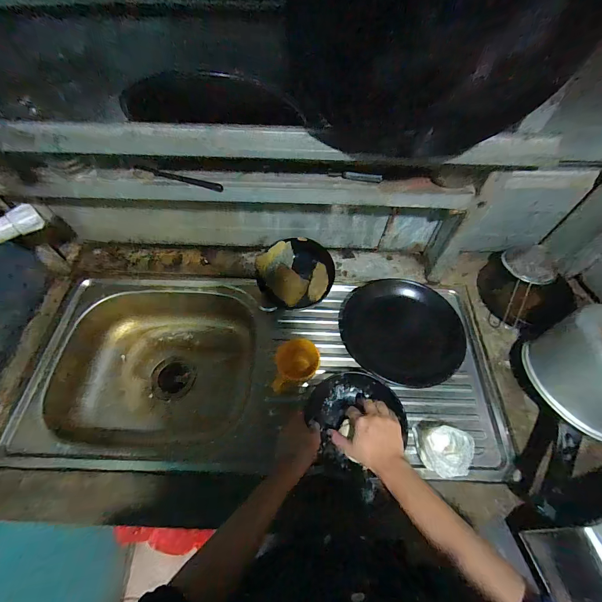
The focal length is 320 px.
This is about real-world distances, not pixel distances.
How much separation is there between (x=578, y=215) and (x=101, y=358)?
1.086 metres

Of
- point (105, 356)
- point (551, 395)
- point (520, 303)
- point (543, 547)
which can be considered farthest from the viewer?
point (105, 356)

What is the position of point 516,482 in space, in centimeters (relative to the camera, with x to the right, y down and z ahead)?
(37.2, 31.3, 54.6)

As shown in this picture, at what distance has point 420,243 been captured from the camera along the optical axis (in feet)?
2.554

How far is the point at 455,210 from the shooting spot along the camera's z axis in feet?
1.946

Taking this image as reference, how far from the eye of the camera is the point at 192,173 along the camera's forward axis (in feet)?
1.801

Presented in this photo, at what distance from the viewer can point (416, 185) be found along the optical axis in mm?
548

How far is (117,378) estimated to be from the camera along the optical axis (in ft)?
2.433

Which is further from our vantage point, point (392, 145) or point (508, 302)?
point (508, 302)

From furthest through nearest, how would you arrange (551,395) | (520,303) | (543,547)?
(520,303) > (551,395) > (543,547)

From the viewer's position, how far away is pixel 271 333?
746 millimetres

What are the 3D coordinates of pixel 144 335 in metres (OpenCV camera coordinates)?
(-0.399, 0.089, 0.808)

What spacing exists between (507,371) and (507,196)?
1.194ft

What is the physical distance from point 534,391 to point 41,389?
95.7cm

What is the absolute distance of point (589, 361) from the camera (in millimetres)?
526

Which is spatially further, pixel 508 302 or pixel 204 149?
pixel 508 302

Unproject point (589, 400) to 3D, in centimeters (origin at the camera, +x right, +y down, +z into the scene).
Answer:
(48.4, 16.6, 53.1)

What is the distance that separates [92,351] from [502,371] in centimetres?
90.1

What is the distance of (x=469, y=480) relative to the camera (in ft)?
1.866

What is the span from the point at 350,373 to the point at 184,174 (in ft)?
1.564

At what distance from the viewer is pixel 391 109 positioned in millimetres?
478

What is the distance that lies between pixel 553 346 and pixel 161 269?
85.1 cm

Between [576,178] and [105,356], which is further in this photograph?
[105,356]
